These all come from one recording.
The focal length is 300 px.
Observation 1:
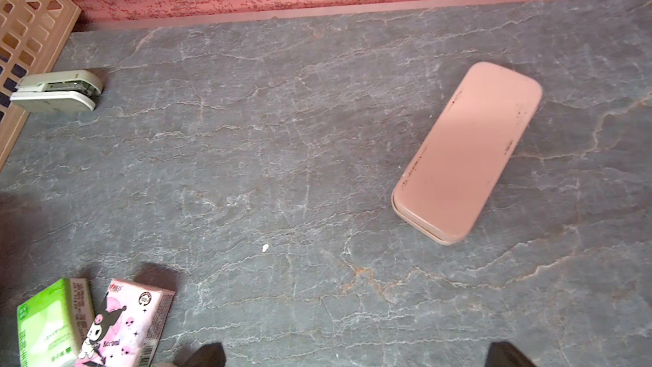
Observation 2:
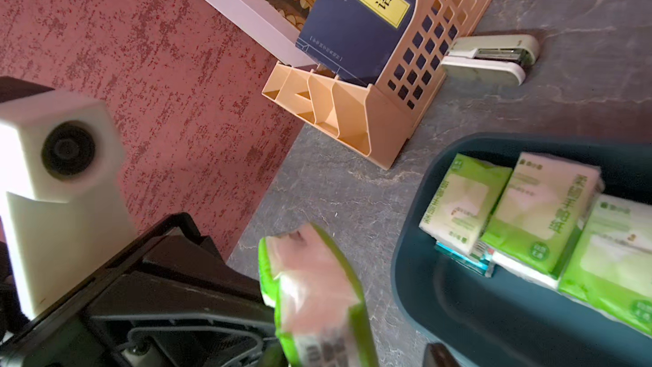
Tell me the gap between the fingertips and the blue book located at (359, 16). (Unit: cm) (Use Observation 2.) 39 cm away.
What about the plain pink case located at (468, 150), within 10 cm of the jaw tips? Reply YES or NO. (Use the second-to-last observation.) NO
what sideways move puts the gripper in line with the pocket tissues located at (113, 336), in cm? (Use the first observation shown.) About 20 cm left, I think.
